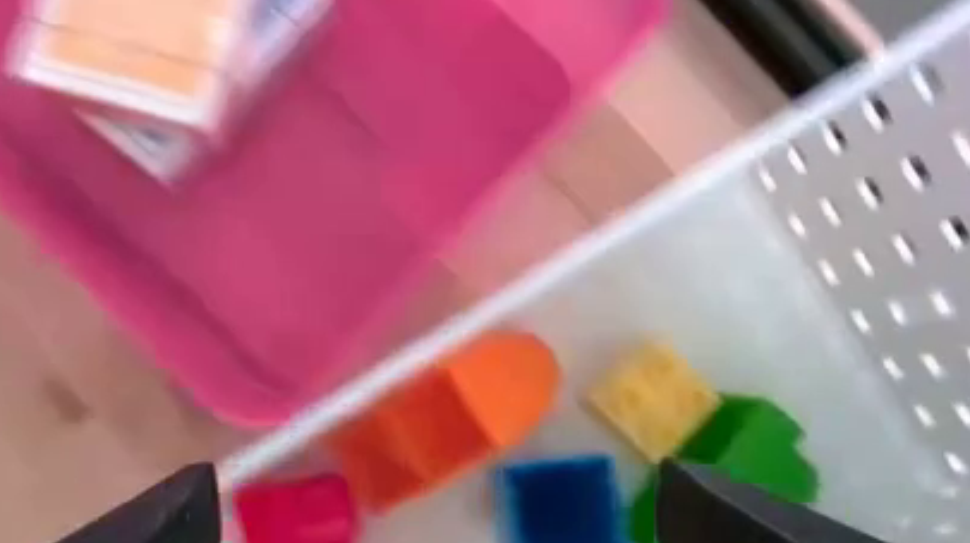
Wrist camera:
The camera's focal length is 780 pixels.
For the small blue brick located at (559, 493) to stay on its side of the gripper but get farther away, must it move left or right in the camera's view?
right
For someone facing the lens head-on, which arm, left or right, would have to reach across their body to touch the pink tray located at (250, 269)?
left
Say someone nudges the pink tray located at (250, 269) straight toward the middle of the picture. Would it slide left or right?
right
